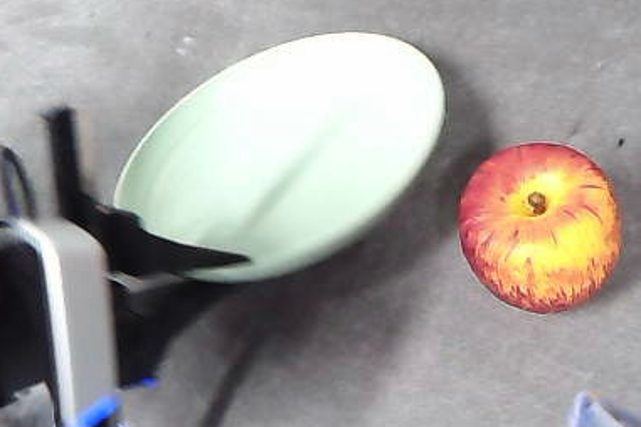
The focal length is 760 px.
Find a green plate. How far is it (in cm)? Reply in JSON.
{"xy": [290, 153], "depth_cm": 45.0}
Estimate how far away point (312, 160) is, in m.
0.44
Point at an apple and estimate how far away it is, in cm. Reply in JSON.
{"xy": [540, 224], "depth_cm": 31.9}
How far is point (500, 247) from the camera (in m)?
0.32
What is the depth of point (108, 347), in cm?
28.1
